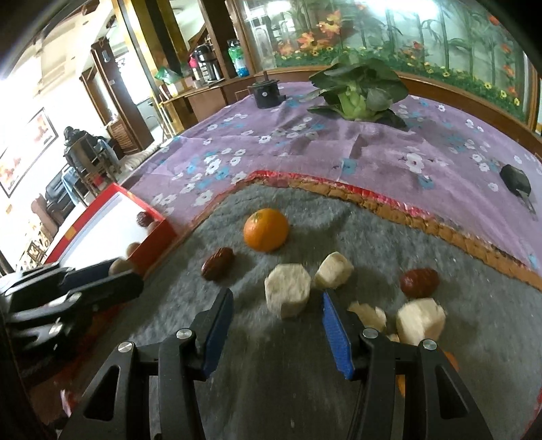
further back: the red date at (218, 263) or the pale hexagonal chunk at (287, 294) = red date
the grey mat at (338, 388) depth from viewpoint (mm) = 92
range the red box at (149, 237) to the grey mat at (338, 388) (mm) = 191
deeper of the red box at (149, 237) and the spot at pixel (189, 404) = red box at (149, 237)
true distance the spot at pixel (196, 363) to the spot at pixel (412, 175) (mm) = 236
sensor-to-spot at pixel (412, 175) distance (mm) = 176
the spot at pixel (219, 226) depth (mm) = 187
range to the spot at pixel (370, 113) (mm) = 241
